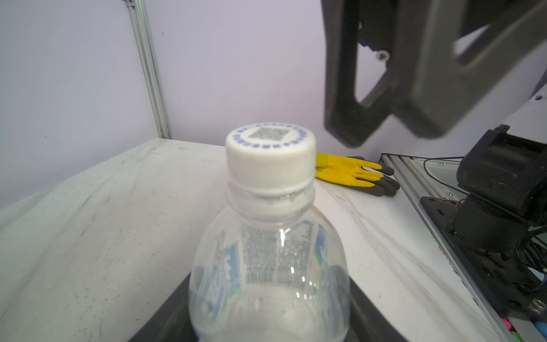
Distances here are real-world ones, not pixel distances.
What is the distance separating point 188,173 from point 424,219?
1.585 ft

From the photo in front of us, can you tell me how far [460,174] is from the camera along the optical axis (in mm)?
257

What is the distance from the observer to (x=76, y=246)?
10.55 inches

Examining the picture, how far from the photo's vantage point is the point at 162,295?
0.707 ft

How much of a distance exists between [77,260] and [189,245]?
13.9 centimetres

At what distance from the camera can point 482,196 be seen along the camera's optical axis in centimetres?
24.8

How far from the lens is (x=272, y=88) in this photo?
21.99 inches

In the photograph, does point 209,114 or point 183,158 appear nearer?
point 183,158

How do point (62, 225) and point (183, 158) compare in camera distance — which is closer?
point (62, 225)

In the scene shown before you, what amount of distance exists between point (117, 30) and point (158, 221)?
517mm

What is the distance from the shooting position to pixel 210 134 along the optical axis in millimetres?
666

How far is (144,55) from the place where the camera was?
582 mm

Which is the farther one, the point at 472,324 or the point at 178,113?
the point at 178,113

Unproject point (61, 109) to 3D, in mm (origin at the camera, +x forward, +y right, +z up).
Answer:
(413, -447, 120)

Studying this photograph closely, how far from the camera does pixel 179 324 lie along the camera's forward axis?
72 millimetres

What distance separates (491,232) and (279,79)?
50.2cm

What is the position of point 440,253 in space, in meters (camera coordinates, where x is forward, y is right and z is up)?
(0.276, 0.246, -0.115)
